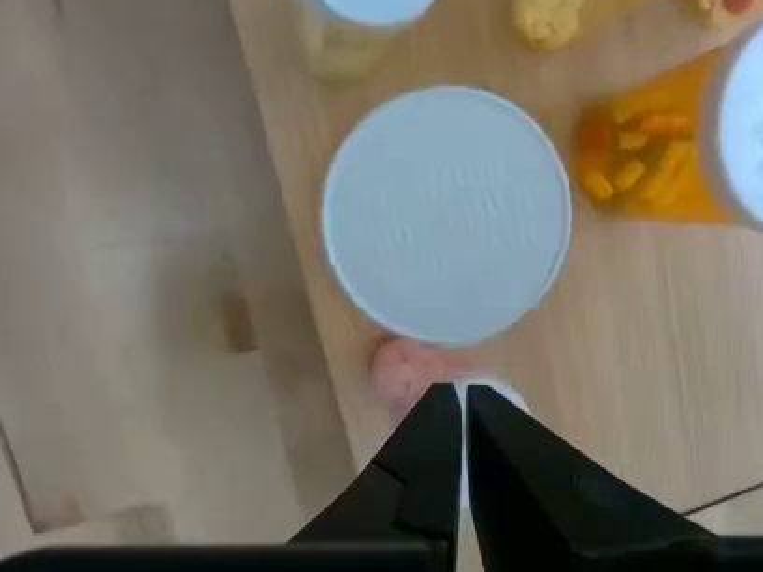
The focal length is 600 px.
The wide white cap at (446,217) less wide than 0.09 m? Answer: Yes
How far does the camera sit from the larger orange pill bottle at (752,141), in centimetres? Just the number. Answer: 11.5
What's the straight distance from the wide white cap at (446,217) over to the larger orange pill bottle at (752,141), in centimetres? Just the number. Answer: 6.3
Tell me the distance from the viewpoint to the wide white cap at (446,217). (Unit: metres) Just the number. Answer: 0.103
